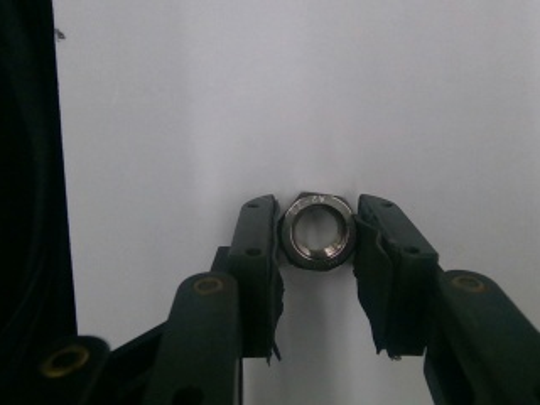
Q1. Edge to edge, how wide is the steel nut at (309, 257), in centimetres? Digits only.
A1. 1.8

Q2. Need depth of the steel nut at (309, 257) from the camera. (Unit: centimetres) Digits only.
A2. 8.8

